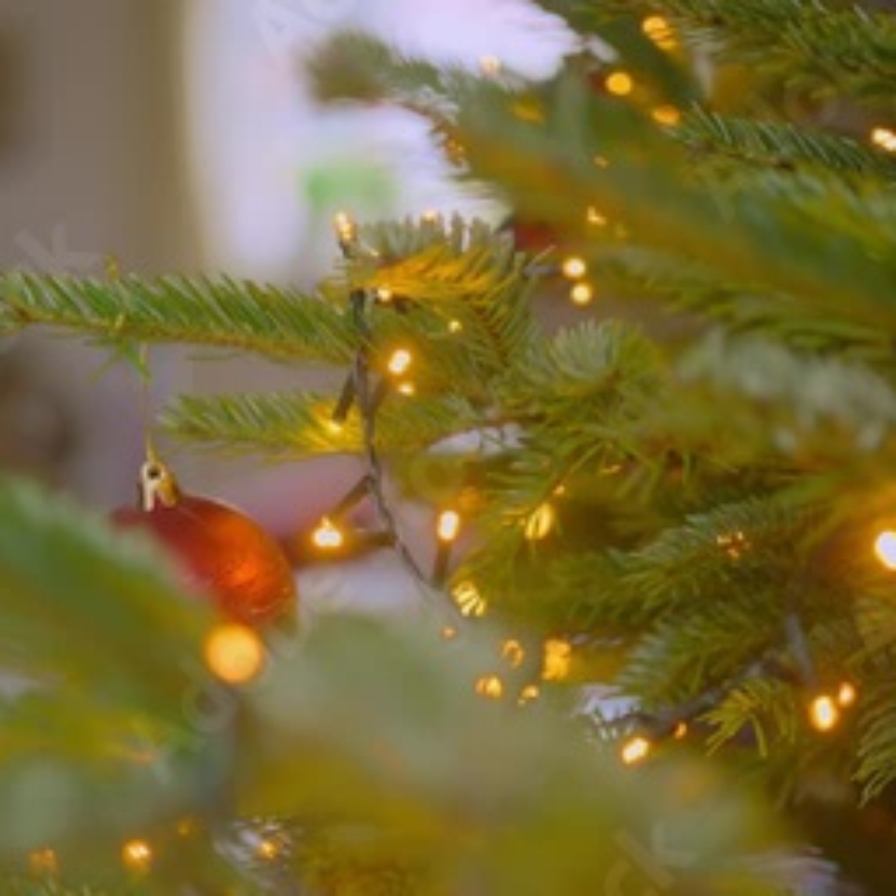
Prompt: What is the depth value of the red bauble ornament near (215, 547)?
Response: 852 mm

